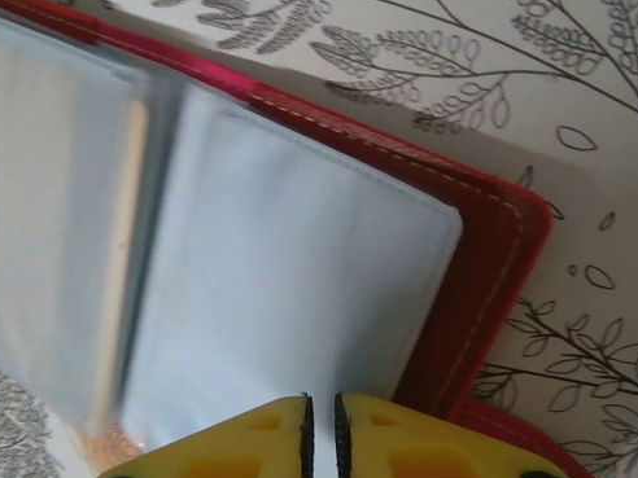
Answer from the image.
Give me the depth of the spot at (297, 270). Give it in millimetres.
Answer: 95
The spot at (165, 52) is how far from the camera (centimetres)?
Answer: 10.6
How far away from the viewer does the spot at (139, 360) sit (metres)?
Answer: 0.123
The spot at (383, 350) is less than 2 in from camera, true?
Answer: No
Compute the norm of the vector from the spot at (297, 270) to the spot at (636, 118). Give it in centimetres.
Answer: 6.1
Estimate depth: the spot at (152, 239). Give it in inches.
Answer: 4.4
